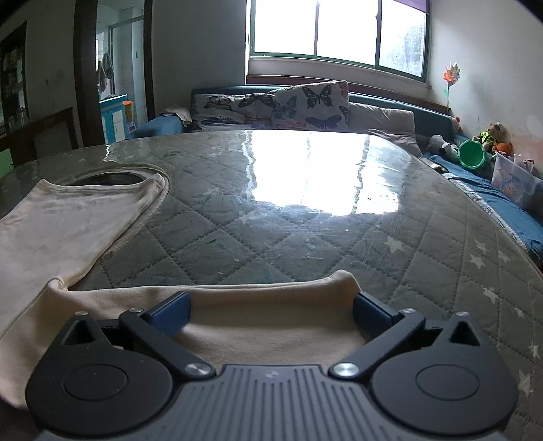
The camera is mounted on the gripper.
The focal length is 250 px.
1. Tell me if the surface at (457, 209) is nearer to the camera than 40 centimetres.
Yes
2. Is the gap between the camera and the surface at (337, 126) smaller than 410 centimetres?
Yes
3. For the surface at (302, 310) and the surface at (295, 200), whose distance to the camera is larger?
The surface at (295, 200)
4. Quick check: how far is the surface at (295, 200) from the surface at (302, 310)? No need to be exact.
15 centimetres
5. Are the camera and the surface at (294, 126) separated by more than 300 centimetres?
No
